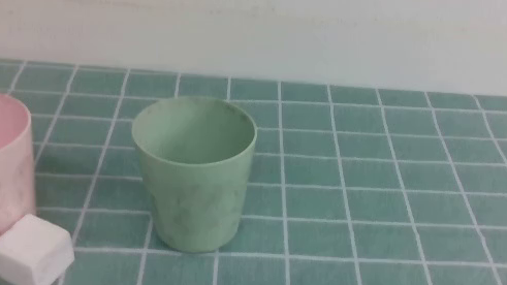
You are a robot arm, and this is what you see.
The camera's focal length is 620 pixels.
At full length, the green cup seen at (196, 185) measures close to 107 mm.
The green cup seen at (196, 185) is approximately 67 mm in width.
